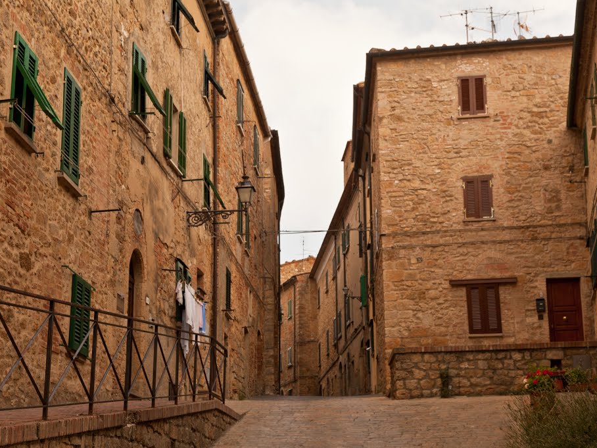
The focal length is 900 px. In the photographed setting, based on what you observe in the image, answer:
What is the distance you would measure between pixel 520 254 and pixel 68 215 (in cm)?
1300

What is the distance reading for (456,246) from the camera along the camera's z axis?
21760 millimetres

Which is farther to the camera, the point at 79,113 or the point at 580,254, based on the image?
the point at 580,254

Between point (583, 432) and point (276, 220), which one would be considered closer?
point (583, 432)

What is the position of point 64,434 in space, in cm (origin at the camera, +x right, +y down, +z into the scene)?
(-182, 164, 695)

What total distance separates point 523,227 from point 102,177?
39.5 feet

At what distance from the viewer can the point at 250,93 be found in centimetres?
2858

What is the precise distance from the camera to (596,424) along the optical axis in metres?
8.77

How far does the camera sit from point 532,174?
2208 centimetres

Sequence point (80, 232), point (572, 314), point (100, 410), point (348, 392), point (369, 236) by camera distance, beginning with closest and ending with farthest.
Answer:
point (100, 410) → point (80, 232) → point (572, 314) → point (369, 236) → point (348, 392)

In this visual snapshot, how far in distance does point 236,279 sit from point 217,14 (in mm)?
7099

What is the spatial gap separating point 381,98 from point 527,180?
164 inches

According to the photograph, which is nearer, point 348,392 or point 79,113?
point 79,113

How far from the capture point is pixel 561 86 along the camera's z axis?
74.0 feet

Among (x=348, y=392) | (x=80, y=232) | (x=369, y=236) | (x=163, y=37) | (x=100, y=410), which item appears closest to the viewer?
(x=100, y=410)

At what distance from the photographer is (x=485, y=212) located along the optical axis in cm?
2195

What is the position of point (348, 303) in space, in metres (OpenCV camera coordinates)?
(1.90, 3.00, 33.83)

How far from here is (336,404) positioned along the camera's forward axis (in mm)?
16963

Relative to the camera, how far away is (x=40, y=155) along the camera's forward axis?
10820mm

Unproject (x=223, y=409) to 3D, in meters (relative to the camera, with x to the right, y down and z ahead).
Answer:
(-1.08, 2.65, 12.79)

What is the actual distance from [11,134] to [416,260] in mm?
13420

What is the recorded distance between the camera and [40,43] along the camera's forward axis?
10936 millimetres

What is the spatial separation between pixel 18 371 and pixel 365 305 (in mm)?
18643
